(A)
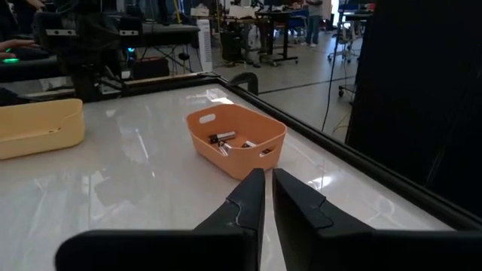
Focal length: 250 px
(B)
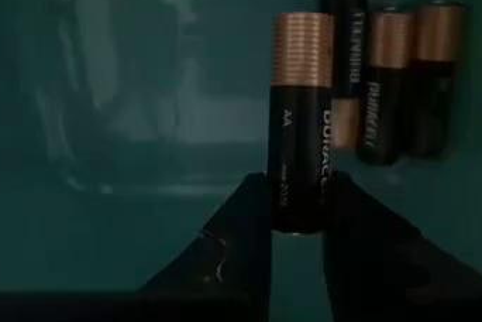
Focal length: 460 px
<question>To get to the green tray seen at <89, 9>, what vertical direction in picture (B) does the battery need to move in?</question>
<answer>up</answer>
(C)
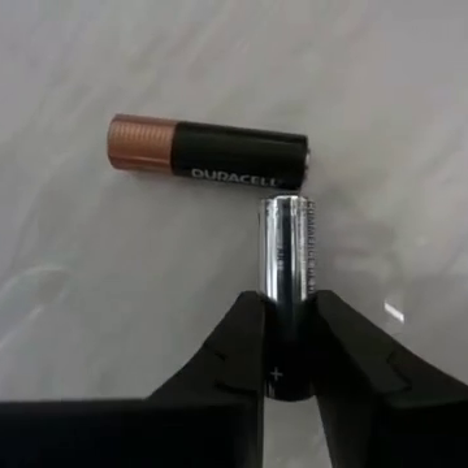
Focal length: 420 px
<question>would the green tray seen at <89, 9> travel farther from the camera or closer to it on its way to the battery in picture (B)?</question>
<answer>closer</answer>
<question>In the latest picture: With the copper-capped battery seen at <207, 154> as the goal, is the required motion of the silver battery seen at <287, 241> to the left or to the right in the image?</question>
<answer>left</answer>
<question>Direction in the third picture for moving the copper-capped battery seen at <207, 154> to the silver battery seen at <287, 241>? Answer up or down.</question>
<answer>down</answer>
